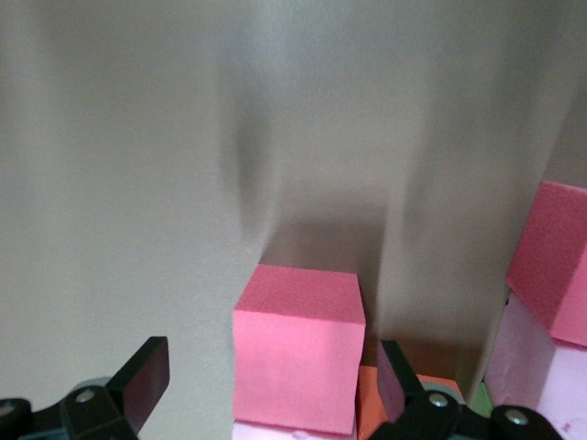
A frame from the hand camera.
Question: sideways offset the red block at <297, 354> vs gripper
Answer: That's 1.1 centimetres right.

Question: From the gripper's perspective, how far above or below its aim is the red block at <297, 354>?
Answer: You need 0.5 centimetres up.

